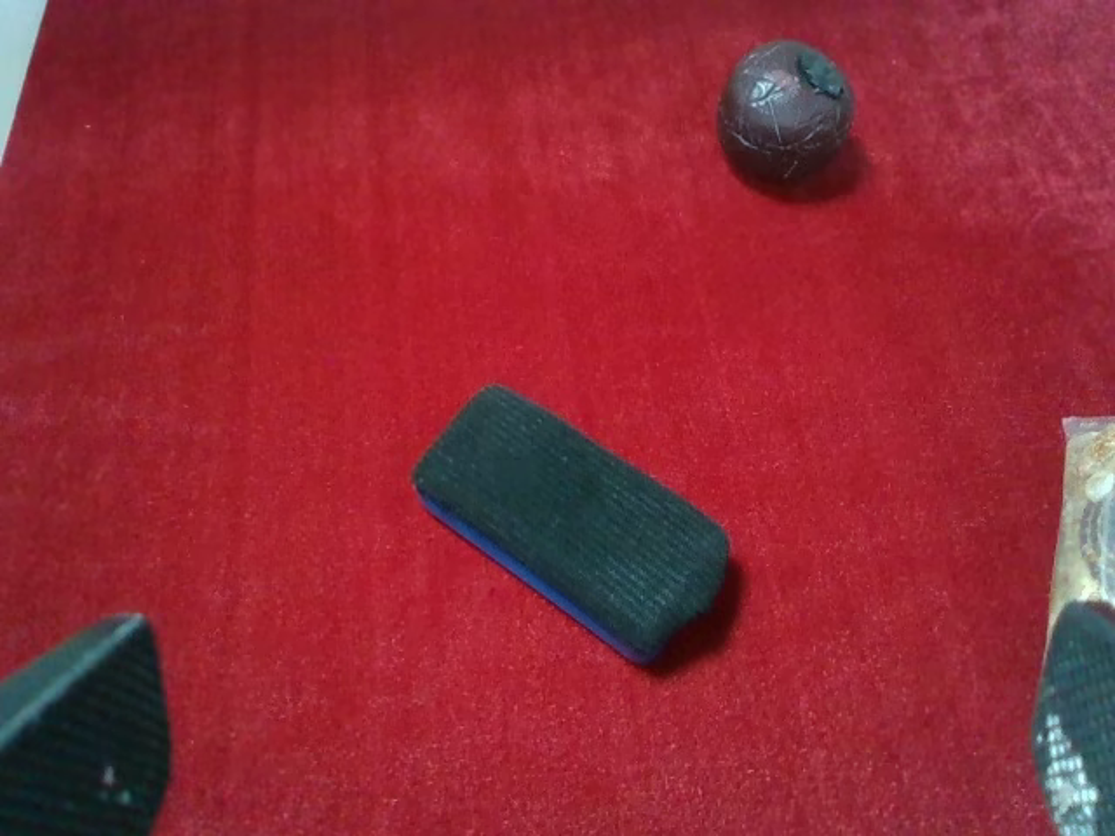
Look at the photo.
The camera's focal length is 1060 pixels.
[request] Verify: width of the dark sponge block > 8.1 cm?
[reply] No
[request] longest dimension the dark sponge block
Give it in centimeters. Just the number.
[reply] 11.6
[request] Please report the distance between the lens and the dark sponge block. Give it in centimeters. Just the number.
[reply] 37.2
